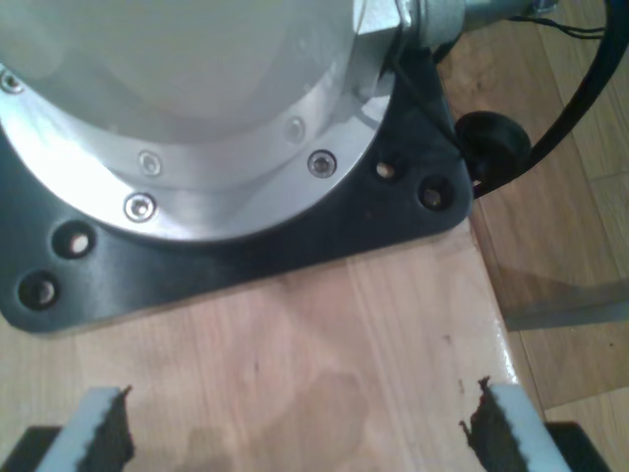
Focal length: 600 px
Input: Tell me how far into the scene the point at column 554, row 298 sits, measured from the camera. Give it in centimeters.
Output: 95.8 cm
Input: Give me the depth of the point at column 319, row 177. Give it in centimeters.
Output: 16.5 cm
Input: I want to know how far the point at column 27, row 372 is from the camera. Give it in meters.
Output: 0.176 m
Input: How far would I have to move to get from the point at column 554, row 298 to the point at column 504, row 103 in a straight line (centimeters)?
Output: 34.0 cm
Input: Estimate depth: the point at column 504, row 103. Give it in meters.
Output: 1.035 m
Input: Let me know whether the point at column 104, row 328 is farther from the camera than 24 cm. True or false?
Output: false
